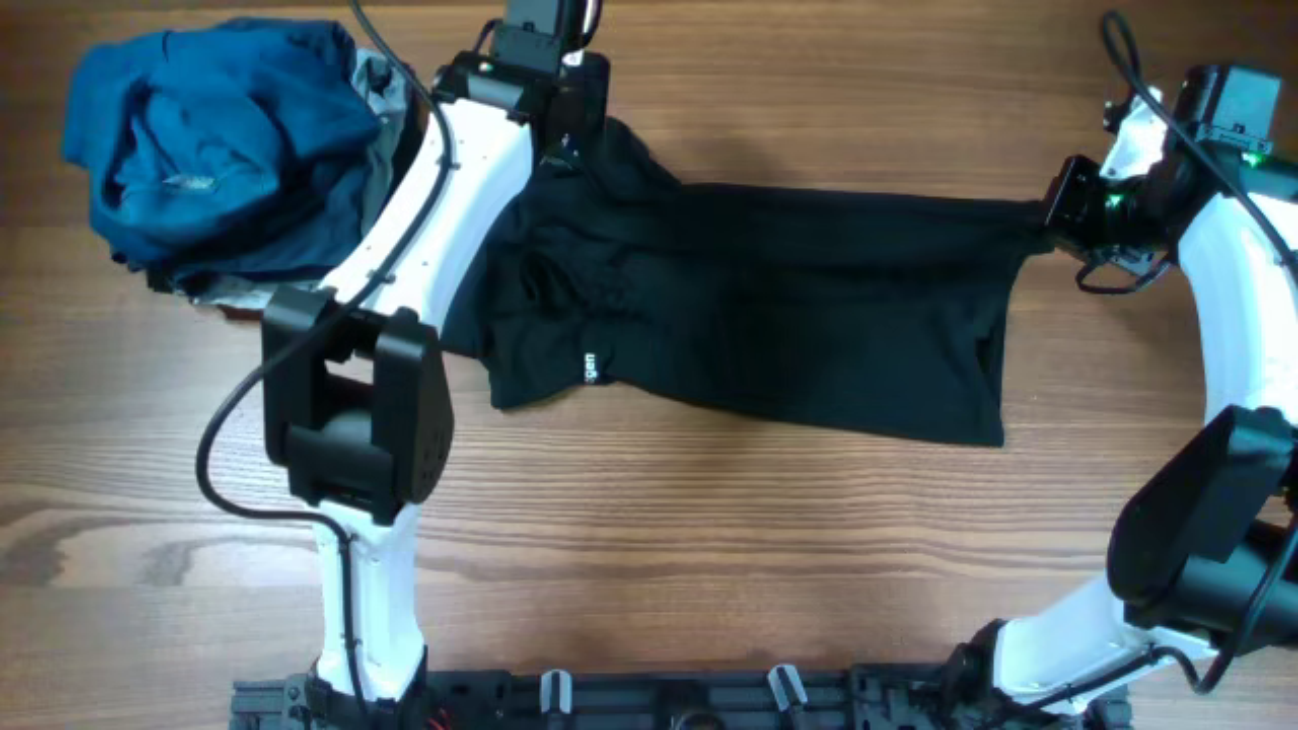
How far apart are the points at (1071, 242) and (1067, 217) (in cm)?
2.0
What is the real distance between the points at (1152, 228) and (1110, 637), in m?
0.300
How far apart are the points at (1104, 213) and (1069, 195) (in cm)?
3.6
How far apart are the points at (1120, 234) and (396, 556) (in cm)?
57.8
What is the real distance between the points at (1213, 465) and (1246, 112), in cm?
31.4
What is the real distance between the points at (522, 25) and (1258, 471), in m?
0.525
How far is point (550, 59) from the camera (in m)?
0.660
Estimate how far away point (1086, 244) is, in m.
0.750
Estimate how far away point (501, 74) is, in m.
0.618
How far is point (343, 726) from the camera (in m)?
0.691
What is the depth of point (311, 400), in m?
0.512
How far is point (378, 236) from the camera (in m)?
0.534
